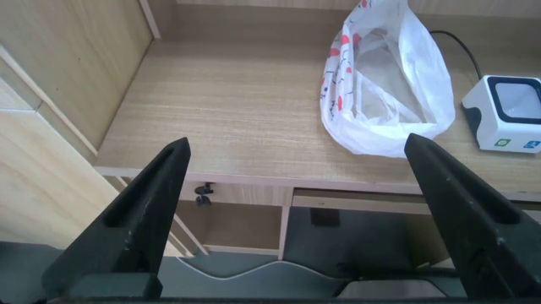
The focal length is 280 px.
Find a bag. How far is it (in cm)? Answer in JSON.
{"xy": [385, 80], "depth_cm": 52.2}
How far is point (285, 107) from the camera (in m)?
0.497
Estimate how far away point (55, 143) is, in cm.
40.2
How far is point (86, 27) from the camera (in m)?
0.405
